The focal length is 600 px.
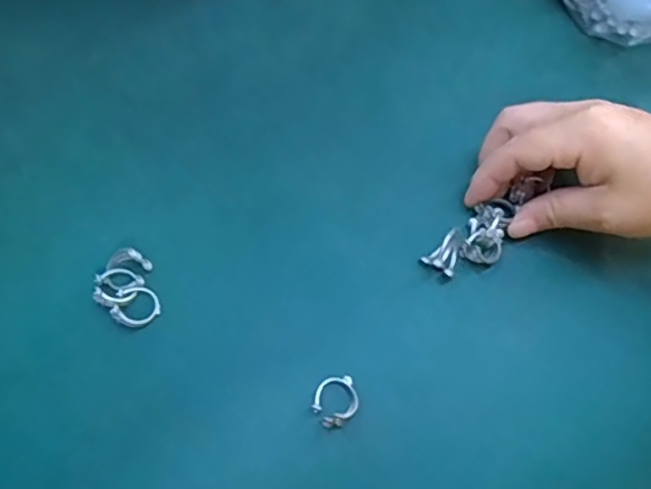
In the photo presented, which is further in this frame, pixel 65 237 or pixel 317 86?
pixel 317 86

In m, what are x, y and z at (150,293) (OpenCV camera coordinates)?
(-0.092, 0.026, 0.317)

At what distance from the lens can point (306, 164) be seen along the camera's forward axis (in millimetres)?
362

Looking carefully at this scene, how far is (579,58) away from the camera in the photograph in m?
0.402

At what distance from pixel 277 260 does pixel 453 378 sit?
0.372 feet

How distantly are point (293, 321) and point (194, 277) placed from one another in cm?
5.9

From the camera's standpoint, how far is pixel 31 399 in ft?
0.973

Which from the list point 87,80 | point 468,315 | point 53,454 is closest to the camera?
point 53,454

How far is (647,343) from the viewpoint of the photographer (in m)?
0.322

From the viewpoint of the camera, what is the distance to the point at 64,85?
372 millimetres

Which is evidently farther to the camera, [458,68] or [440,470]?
[458,68]

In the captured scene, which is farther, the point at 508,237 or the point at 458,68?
the point at 458,68

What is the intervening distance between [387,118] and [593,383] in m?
0.193

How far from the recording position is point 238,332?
12.47 inches

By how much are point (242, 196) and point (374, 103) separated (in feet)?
0.344

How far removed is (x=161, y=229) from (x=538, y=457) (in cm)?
23.1

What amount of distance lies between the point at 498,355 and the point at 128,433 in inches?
7.57

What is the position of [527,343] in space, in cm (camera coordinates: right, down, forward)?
(10.8, 5.3, 32.1)

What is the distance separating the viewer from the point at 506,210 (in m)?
0.347

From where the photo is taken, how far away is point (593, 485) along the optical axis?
295mm

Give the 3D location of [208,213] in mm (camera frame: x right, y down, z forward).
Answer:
(-67, -18, 343)

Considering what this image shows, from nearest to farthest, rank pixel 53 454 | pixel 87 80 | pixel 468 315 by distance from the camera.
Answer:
pixel 53 454, pixel 468 315, pixel 87 80

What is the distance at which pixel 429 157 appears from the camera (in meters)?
0.366
